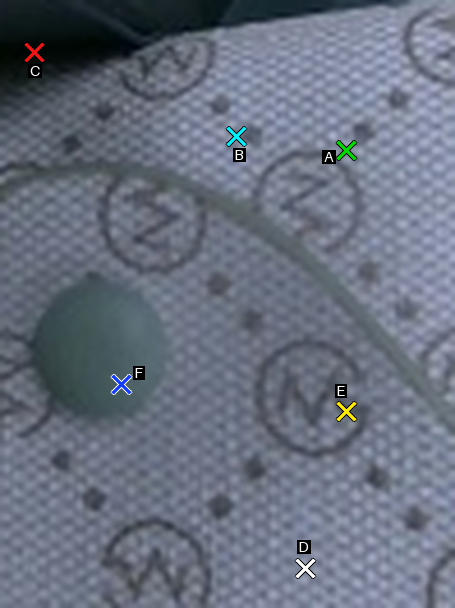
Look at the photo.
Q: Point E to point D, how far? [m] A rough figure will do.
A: 0.01 m
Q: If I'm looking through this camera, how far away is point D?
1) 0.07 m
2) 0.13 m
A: 1)
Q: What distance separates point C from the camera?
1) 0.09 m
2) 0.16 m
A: 1)
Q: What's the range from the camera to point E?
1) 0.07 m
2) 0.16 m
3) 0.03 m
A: 1)
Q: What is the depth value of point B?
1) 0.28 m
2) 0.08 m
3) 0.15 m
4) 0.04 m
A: 2)
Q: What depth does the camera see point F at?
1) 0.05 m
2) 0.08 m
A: 2)
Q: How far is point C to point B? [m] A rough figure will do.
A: 0.02 m
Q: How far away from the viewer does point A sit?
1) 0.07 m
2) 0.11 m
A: 1)
